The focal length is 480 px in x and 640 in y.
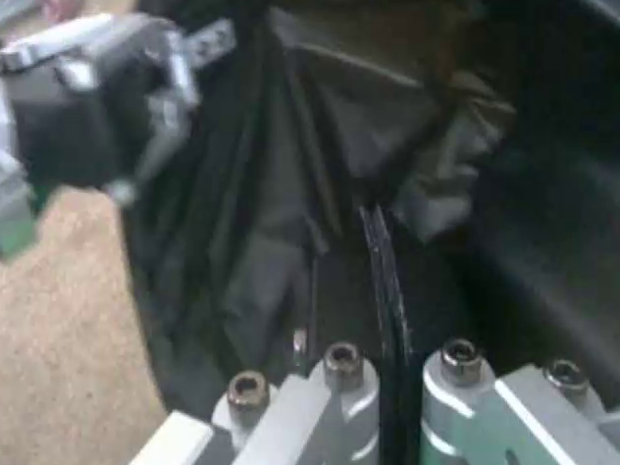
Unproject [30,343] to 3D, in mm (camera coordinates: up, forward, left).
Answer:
(-108, 632, 360)

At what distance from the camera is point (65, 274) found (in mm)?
665

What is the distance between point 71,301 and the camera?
0.645 m

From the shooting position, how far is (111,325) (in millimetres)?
619

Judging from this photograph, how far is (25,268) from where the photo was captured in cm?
68.0

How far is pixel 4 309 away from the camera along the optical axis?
0.663 m

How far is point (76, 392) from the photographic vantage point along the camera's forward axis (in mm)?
592

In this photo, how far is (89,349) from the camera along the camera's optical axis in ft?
2.004

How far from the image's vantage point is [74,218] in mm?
702

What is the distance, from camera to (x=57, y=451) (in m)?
0.567
